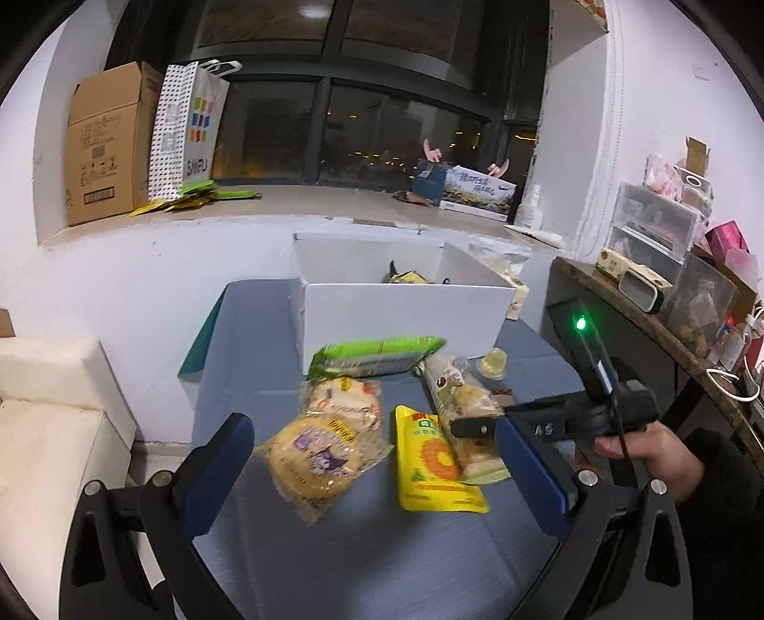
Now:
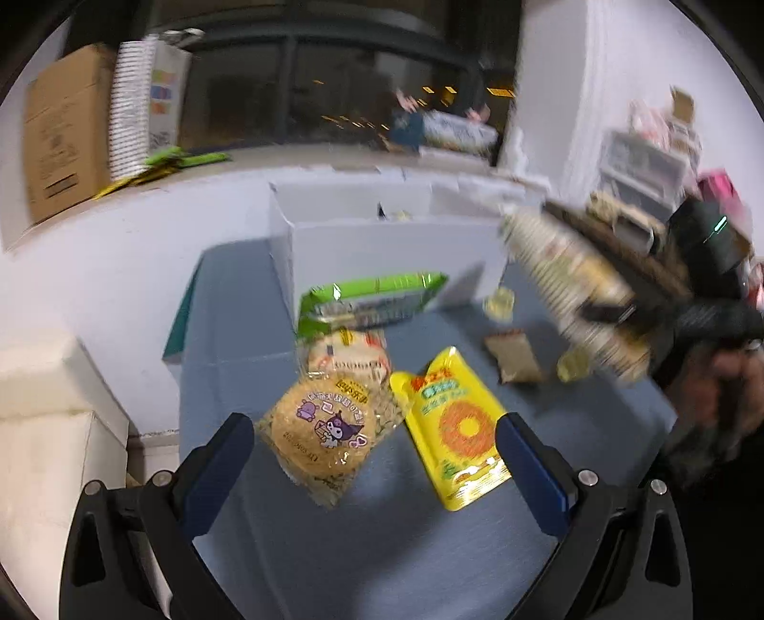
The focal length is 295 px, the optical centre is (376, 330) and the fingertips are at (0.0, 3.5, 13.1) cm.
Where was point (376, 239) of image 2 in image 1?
[384, 301]
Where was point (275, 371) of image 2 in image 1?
[280, 405]
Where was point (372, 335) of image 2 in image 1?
[369, 384]
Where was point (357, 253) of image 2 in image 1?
[363, 313]
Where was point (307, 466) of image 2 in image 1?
[296, 487]
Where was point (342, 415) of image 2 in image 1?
[331, 450]
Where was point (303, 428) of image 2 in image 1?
[297, 456]
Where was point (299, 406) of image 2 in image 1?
[296, 438]
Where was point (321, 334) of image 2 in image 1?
[325, 379]
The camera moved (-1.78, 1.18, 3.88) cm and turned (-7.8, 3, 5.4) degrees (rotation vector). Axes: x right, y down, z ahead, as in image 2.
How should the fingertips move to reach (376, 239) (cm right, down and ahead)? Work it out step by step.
Match in image 1: (384, 301)
Lens distortion: too large to triangulate
Depth: about 26.1 cm
Right of the camera: about 0.0 cm
Down from the camera: about -8.3 cm
Offset = (right, down, depth) - fingertips = (0.0, -8.3, 26.1) - (0.0, 3.5, 13.1) = (0.0, -11.8, 13.0) cm
Is that point where the fingertips would close? no
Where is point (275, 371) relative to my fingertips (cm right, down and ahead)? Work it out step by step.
Match in image 1: (280, 405)
Lens distortion: small
With the camera's turn undone = (280, 405) rotated by (7.8, -3, -5.4) degrees = (271, 374)
Disparity in x = 271 - 275 = -4 px, too small to triangulate
Depth: about 25.6 cm
Right of the camera: about -9.2 cm
Down from the camera: about 3.8 cm
Offset = (right, down, depth) - fingertips = (-9.2, 3.8, 25.6) - (0.0, 3.5, 13.1) = (-9.2, 0.3, 12.5) cm
Is that point where the fingertips would close? no
